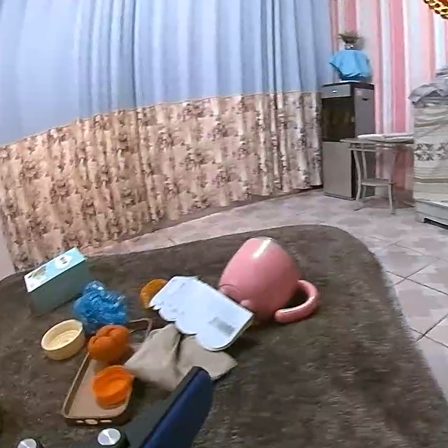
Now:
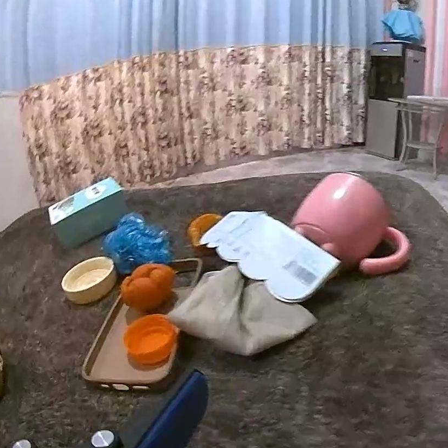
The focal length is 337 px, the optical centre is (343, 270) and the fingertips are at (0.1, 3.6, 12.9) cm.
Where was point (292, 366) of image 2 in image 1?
[218, 400]
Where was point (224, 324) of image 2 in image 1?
[163, 370]
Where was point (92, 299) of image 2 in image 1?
[67, 356]
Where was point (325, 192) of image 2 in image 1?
[243, 256]
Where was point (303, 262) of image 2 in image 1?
[224, 318]
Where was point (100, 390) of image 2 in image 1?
[76, 425]
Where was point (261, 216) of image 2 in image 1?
[193, 280]
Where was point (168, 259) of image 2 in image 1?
[125, 320]
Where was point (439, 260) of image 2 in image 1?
[348, 304]
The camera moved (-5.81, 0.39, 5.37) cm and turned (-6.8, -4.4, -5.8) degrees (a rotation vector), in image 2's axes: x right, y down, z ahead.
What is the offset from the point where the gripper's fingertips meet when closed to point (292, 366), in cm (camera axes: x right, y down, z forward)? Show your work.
Match in image 1: (218, 400)
Lens distortion: too large to triangulate
Estimated depth ≈ 20.7 cm
Right of the camera ≈ -3.2 cm
Down from the camera ≈ 6.1 cm
Offset = (right, down, depth) − fingertips = (-3.2, 6.1, 20.7) − (0.1, 3.6, 12.9) = (-3.3, 2.5, 7.8) cm
Would closing now pinch that exact spot? no
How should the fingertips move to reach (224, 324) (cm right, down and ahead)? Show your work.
Match in image 1: (163, 370)
Lens distortion: too large to triangulate
Estimated depth ≈ 20.2 cm
Right of the camera ≈ -7.5 cm
Down from the camera ≈ 3.4 cm
Offset = (right, down, depth) − fingertips = (-7.5, 3.4, 20.2) − (0.1, 3.6, 12.9) = (-7.6, -0.2, 7.3) cm
Would closing now pinch that exact spot? no
